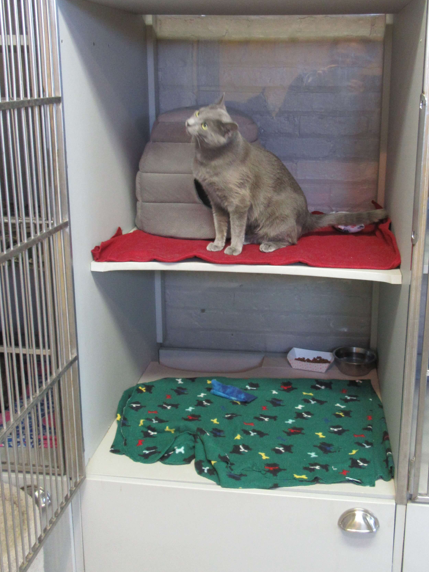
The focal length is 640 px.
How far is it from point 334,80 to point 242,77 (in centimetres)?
28

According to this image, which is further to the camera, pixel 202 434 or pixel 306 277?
pixel 306 277

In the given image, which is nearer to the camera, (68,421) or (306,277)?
(68,421)

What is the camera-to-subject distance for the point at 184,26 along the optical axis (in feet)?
6.27

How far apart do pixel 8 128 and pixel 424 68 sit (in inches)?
31.6

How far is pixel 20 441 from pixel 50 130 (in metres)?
0.64

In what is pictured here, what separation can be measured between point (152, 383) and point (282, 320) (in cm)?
47

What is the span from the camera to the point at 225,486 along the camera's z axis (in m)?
1.50

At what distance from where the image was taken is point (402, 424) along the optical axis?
140 cm

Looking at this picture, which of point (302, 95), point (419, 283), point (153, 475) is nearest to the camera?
point (419, 283)

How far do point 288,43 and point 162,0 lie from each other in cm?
57

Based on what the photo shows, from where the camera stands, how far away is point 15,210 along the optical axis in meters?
1.23

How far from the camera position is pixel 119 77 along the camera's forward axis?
1.70 metres

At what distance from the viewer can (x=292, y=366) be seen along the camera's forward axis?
206 cm

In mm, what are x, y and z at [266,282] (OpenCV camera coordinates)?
(169, -11, 2088)

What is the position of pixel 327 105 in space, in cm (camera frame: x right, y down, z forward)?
(35, -55, 190)

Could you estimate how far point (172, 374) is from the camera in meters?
2.05

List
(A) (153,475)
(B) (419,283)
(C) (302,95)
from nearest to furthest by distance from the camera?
1. (B) (419,283)
2. (A) (153,475)
3. (C) (302,95)

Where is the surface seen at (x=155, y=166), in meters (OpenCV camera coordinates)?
(-0.16, -0.33, 1.77)

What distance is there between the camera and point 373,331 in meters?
2.05

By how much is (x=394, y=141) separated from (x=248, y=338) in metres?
0.83

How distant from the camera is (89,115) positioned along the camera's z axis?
1512 millimetres

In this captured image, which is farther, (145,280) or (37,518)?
(145,280)
